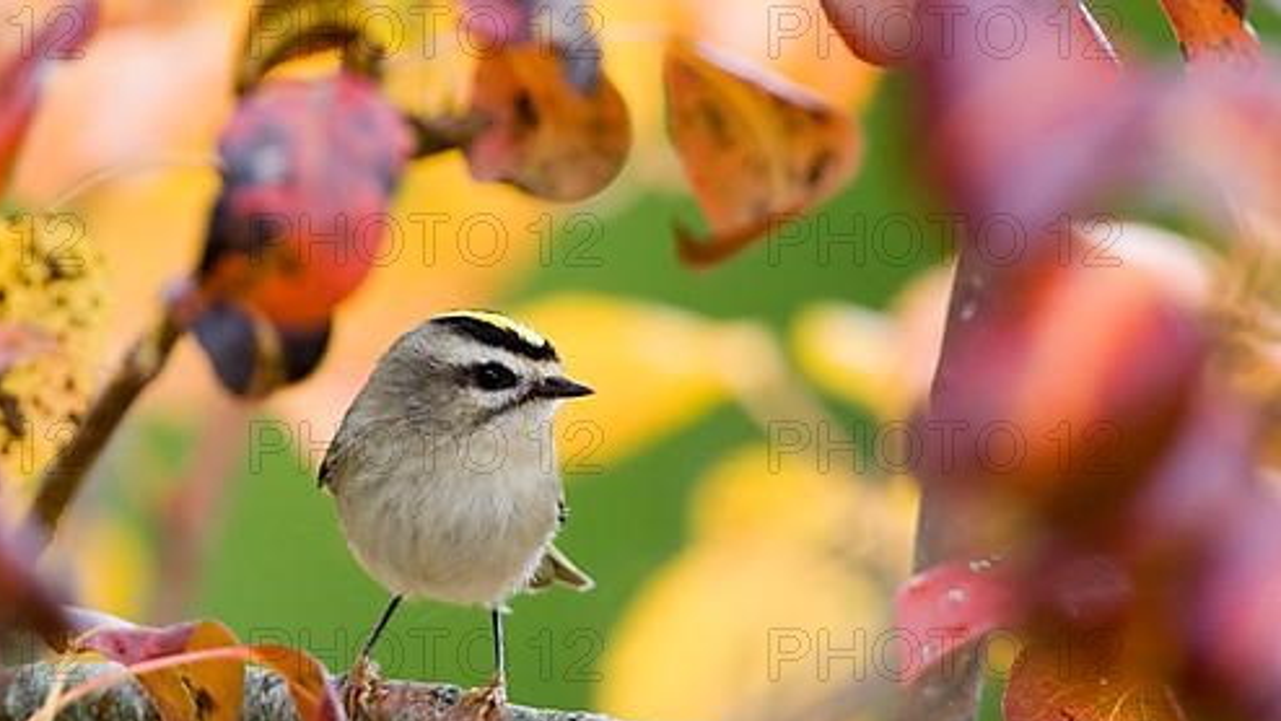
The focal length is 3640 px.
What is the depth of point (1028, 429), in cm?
25.1
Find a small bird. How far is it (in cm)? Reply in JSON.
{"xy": [455, 473], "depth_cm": 65.0}
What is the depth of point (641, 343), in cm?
53.8
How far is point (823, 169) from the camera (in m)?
0.378
